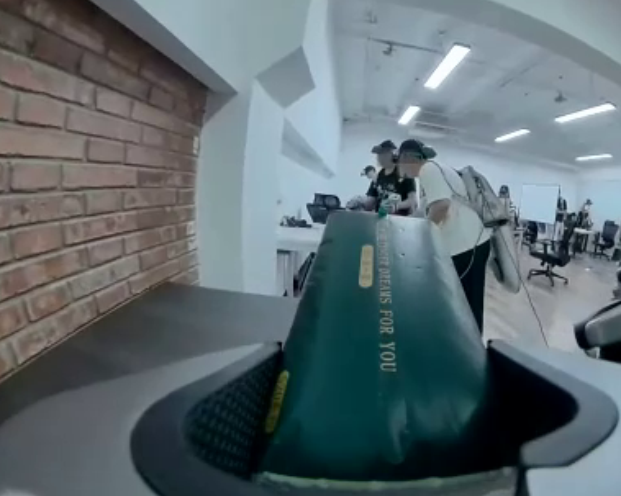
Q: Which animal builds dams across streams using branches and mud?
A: Beavers build dams out of branches and mud.
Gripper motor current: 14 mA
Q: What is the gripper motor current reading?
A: 14 mA
Q: I'd like to know the distance between the surface at (480,356) and the packet @ (379,347). Measure in inches.
A: 1.6 inches
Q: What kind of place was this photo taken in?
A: It was taken in a bright, open office-like room with white walls.
Q: how far the surface at (225,316) from the surface at (317,12)
Measure in inches.
A: 47.5 inches
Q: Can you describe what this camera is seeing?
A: A shiny dark green package with gold lettering is held between the dark jaws of a gripper. A brick-patterned wall is on the left, and people in dark hats stand behind the package. Further back is a bright white room with office chairs, desks and ceiling lights.
